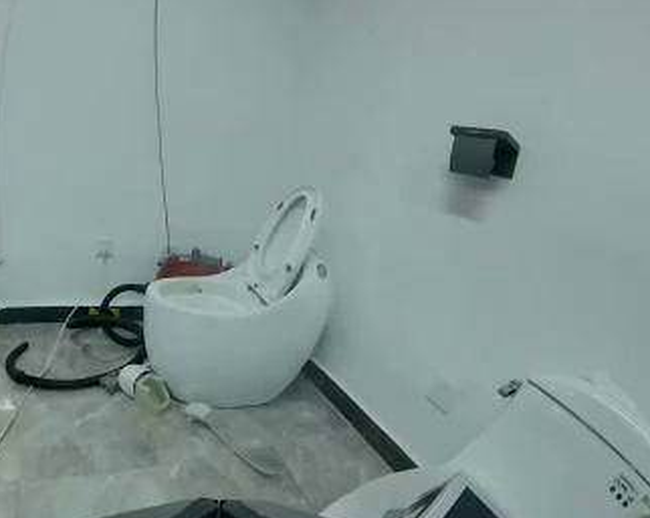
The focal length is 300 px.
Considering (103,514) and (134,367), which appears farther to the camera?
(134,367)

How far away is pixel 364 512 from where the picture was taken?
316mm

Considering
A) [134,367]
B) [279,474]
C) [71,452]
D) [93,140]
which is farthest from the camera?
[93,140]

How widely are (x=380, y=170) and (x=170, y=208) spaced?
1.024 metres

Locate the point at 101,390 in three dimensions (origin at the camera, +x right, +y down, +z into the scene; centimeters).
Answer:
(-82.1, 46.9, 85.4)

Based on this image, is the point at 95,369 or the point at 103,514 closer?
the point at 103,514

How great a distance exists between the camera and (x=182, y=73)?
1379mm

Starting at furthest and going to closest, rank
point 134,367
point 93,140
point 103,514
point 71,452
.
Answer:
point 93,140
point 134,367
point 71,452
point 103,514

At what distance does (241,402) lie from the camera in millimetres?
1034

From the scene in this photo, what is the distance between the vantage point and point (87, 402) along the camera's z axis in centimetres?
76.8

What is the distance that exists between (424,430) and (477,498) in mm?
1002

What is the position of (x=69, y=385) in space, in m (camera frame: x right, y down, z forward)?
(-0.920, 0.433, 0.780)

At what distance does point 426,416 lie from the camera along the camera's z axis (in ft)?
3.255

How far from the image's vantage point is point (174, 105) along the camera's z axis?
1391 millimetres

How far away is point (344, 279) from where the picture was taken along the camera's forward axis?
4.562 feet

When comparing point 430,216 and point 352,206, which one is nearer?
point 430,216

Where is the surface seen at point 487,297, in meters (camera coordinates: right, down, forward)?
(0.494, 0.094, 0.940)

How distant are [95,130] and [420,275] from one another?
1537 mm

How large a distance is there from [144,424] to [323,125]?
1.571 m

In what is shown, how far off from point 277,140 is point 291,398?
1.366 metres

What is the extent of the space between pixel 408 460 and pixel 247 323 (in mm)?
769

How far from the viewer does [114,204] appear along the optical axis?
4.301 feet

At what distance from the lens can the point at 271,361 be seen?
3.317 feet
